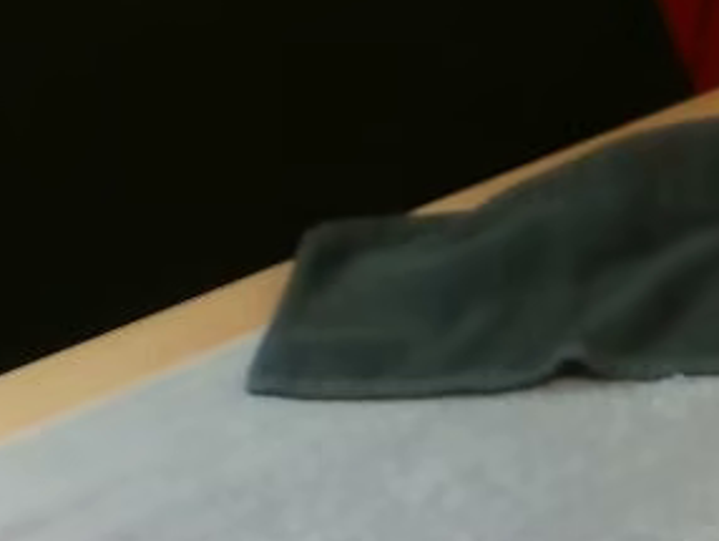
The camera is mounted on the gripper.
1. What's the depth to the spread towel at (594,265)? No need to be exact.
75 cm or so.
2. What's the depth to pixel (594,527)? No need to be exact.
59 cm or so.
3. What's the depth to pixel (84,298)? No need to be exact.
113 cm or so.
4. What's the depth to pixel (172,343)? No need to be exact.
75 cm or so.
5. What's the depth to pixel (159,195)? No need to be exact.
112 cm or so.
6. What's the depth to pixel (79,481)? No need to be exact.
66 cm or so.
